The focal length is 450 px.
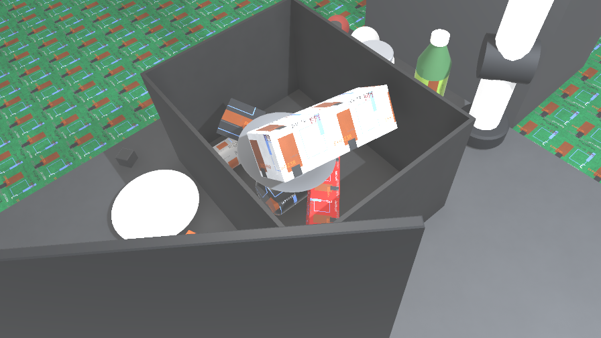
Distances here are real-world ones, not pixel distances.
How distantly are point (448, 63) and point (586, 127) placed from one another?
1387 millimetres

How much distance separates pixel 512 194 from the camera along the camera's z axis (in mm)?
784

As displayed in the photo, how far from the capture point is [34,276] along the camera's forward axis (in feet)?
0.905

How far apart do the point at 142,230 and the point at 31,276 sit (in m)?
0.517

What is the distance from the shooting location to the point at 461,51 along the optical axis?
1.803 metres

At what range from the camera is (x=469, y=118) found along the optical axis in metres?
0.604

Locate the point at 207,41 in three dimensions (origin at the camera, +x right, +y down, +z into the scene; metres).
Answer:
(-0.152, -0.208, 0.738)

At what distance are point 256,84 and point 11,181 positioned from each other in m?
1.489

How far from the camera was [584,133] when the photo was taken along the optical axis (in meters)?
1.815

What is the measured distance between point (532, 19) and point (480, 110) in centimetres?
19.9

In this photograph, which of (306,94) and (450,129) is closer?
(450,129)

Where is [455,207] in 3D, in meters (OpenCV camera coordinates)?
(0.267, 0.066, 0.775)

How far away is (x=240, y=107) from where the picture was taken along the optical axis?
2.641 ft

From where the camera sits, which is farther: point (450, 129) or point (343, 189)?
point (343, 189)

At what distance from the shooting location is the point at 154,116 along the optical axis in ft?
6.640

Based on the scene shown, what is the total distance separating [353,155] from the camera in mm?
852

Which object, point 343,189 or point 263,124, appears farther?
point 343,189
